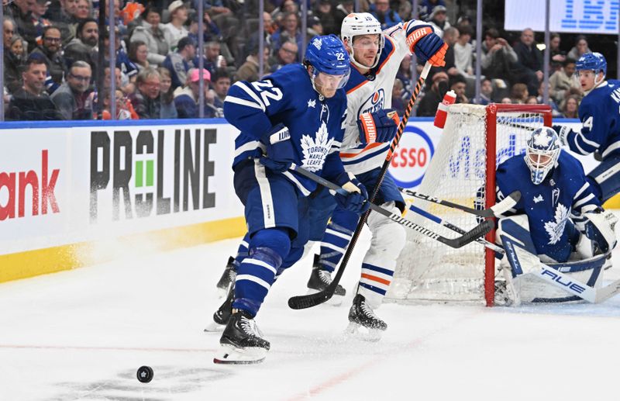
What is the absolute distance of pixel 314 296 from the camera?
689cm

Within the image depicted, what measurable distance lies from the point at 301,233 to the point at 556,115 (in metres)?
10.1

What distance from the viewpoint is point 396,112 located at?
7.23m

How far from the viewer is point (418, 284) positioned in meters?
8.45

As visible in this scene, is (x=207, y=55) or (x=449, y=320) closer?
(x=449, y=320)

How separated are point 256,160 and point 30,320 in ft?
4.66

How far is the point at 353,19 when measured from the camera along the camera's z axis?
23.5ft

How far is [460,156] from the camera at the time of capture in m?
8.83

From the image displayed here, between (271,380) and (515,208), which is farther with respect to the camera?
(515,208)

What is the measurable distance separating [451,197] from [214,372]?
10.8 ft

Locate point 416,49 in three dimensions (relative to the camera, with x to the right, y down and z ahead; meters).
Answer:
(0.40, -0.57, 7.68)

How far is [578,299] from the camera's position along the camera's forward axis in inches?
332

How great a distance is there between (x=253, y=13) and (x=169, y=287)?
194 inches

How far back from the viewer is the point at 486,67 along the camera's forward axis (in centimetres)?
1584

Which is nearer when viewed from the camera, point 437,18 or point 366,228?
point 366,228

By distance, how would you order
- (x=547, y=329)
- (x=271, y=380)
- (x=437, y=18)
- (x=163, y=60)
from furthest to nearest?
(x=437, y=18), (x=163, y=60), (x=547, y=329), (x=271, y=380)

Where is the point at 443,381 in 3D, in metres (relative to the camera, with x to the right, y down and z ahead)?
(0.37, 0.50, 5.73)

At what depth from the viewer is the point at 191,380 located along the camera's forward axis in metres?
5.61

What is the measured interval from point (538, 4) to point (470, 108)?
26.0 ft

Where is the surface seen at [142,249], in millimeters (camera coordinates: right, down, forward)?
(-876, 255, 10716)

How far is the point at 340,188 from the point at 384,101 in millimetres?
1110

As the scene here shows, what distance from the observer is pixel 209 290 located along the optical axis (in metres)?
8.89

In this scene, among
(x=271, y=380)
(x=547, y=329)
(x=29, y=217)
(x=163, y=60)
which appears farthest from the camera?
(x=163, y=60)
